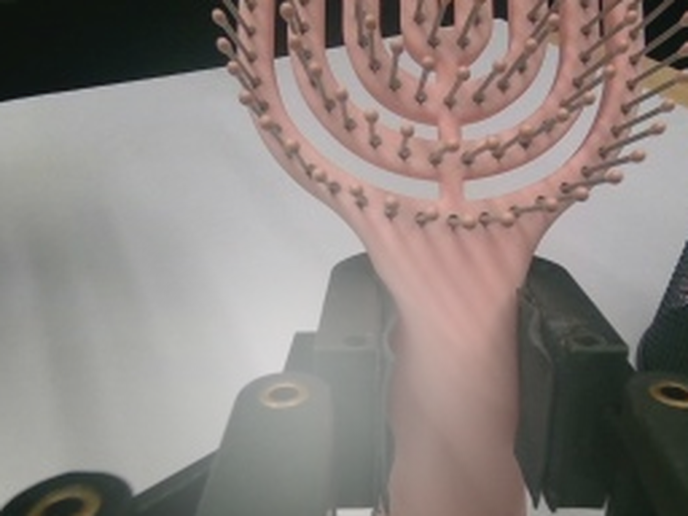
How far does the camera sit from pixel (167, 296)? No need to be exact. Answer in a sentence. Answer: The camera sees pixel (167, 296) at a depth of 261 millimetres.
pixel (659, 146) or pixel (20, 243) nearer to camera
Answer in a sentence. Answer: From the camera's viewpoint, the closer of pixel (659, 146) and pixel (20, 243) is pixel (20, 243).
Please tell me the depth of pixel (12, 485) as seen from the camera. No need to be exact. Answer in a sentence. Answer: Pixel (12, 485) has a depth from the camera of 194 millimetres.
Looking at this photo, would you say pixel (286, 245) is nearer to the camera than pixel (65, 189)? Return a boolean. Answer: true
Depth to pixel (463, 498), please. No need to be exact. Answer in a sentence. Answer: In this image, the depth of pixel (463, 498) is roughly 80 millimetres.
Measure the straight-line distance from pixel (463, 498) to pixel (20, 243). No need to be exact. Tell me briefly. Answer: Straight-line distance, pixel (463, 498) to pixel (20, 243): 281 millimetres.
